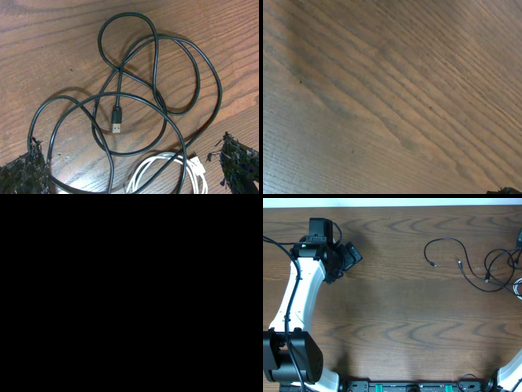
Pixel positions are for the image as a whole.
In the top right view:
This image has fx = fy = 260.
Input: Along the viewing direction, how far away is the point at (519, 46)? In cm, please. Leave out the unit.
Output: 31.1
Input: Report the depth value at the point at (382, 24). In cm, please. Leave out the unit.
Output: 24.0
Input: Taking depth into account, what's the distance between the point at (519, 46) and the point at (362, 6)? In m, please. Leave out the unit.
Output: 0.191
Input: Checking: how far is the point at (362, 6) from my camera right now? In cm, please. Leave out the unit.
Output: 22.9
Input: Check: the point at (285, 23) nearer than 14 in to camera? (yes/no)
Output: Yes
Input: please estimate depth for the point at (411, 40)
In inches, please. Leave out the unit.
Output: 10.0
